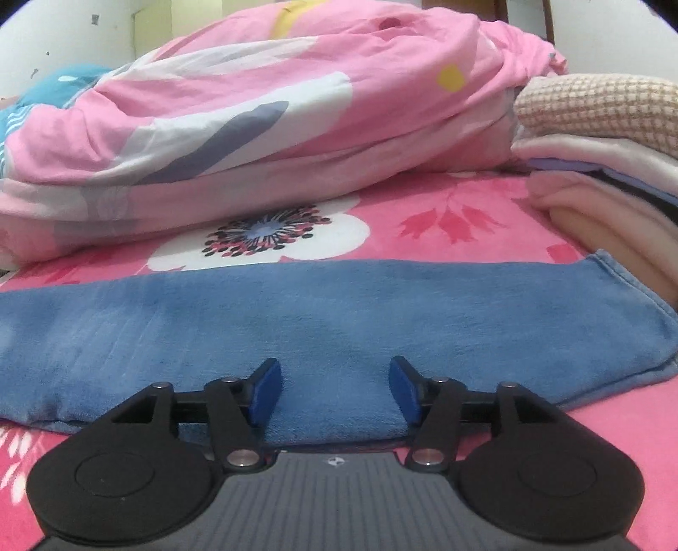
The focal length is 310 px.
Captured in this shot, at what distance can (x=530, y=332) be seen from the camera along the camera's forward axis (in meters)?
0.172

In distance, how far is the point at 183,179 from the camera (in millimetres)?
305

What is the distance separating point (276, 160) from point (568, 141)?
334 millimetres

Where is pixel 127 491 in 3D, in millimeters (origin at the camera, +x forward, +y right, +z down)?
(38, -37, 36)

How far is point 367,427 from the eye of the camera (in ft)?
0.374

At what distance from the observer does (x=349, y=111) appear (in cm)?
31.2

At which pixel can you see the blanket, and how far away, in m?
(466, 237), 0.305 m

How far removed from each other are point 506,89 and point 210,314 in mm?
582

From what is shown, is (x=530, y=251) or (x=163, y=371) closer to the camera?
(x=163, y=371)

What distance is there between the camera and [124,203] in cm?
30.1

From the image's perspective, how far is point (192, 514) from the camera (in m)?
0.038

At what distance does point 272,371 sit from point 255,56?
1.372ft

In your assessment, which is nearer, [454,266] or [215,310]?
[215,310]

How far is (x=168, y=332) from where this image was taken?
0.614 ft

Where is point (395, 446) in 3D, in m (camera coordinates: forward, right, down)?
(0.114, 0.024, 0.063)

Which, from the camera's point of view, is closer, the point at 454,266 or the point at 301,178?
the point at 454,266

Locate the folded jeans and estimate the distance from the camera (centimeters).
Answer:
[339,331], 18.2 centimeters

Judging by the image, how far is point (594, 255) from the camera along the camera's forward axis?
0.223 metres

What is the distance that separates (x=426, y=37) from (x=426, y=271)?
420 millimetres
